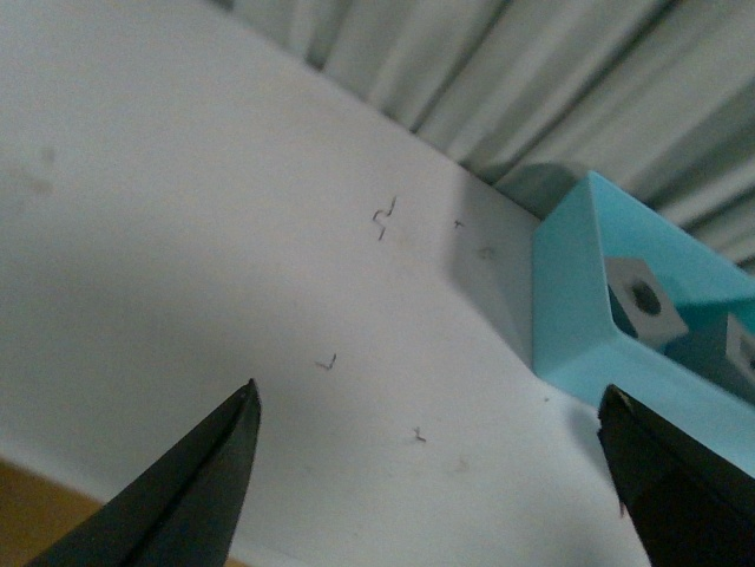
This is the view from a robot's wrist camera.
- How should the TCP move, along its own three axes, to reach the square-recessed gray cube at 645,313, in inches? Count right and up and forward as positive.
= 9.9, -6.9, 11.9
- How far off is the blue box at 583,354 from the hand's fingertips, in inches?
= 14.0
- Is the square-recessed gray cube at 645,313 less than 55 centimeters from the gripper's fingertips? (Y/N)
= Y.
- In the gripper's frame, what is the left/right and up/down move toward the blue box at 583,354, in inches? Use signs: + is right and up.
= 6.8, -7.3
